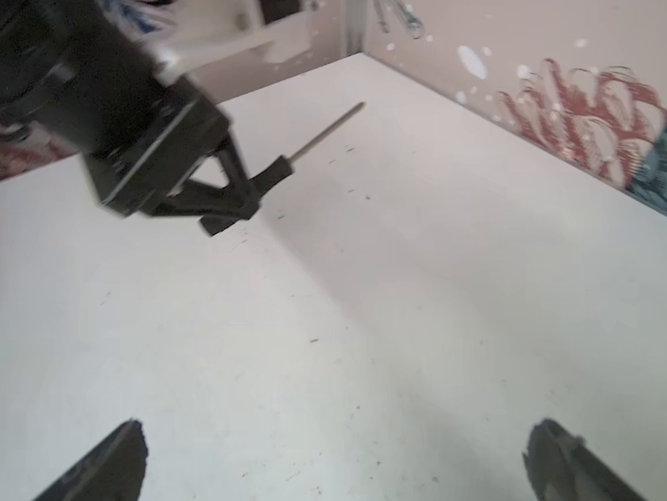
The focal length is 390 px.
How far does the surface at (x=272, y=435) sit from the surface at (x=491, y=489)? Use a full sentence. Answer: From the surface at (x=491, y=489) to the surface at (x=272, y=435) it is 16.3 cm.
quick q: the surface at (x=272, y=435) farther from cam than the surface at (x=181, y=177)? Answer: yes
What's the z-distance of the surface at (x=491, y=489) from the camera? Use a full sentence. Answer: The distance from the camera to the surface at (x=491, y=489) is 28.8 cm.
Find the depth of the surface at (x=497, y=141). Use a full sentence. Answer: The range from the camera to the surface at (x=497, y=141) is 55.2 cm.
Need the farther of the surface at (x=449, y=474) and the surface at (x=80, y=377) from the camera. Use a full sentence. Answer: Ranking the surface at (x=449, y=474) and the surface at (x=80, y=377) by depth, the farther comes out as the surface at (x=80, y=377).
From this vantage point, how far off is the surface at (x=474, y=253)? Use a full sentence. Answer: The camera's distance to the surface at (x=474, y=253) comes out to 42.3 cm.
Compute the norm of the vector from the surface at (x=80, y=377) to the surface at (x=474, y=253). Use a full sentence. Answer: The 3D distance between the surface at (x=80, y=377) and the surface at (x=474, y=253) comes to 39.1 cm.
